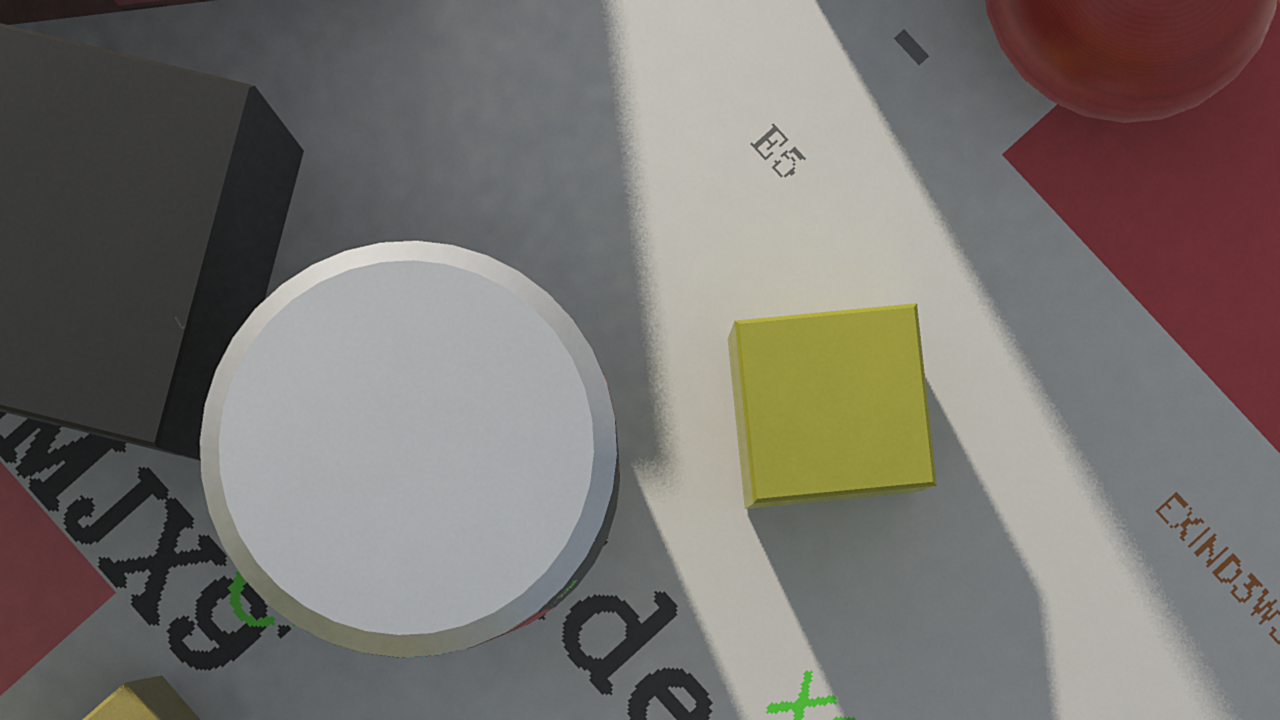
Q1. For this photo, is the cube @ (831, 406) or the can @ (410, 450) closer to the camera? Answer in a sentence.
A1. Comparing how far the cube @ (831, 406) and the can @ (410, 450) are from the camera, the nearer is the can.

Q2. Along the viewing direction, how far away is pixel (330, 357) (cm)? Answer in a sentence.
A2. From where the picture was taken, pixel (330, 357) is about 41.4 cm away.

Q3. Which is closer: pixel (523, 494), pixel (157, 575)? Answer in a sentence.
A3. Between pixel (523, 494) and pixel (157, 575), the one more in the foreground is pixel (523, 494).

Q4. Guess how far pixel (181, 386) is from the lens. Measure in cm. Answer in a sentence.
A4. Along the camera's viewing axis, pixel (181, 386) is 46.0 cm out.

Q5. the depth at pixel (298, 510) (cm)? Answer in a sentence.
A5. Relative to the camera, pixel (298, 510) sits at a depth of 41.1 cm.

